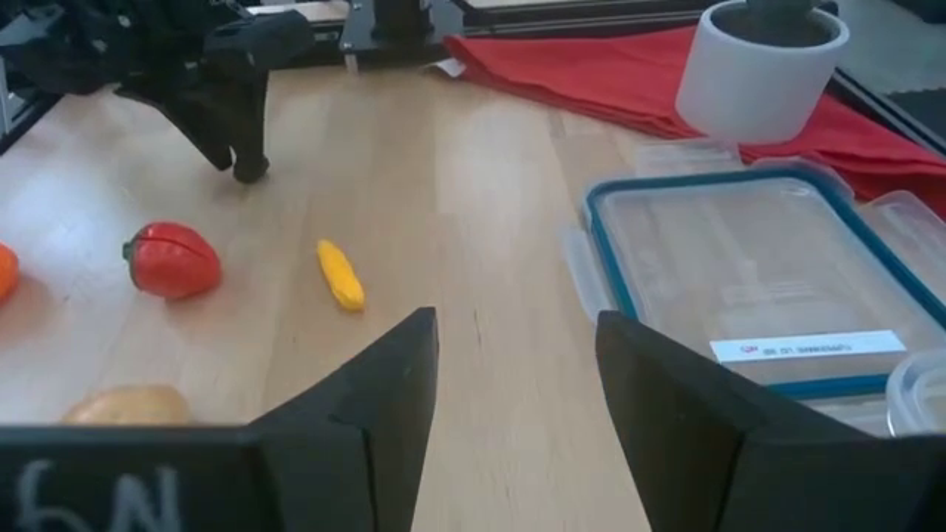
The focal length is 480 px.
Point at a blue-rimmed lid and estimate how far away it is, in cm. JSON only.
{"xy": [750, 266], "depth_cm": 28.3}
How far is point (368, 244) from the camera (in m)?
0.319
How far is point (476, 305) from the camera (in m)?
0.279
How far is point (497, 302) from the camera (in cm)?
28.0
